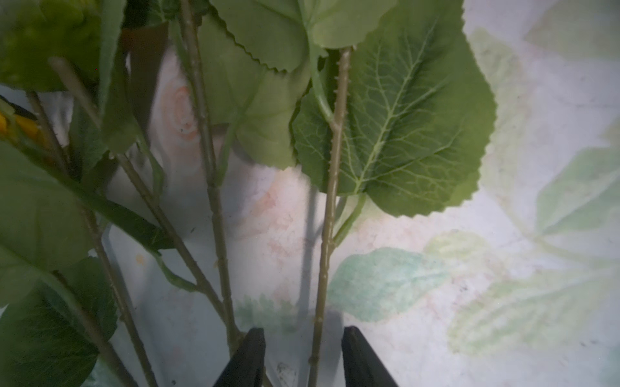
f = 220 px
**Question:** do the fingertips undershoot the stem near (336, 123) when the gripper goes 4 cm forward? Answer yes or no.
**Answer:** no

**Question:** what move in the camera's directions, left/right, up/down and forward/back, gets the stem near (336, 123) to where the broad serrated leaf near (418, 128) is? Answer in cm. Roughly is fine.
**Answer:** right 3 cm, down 0 cm, back 0 cm

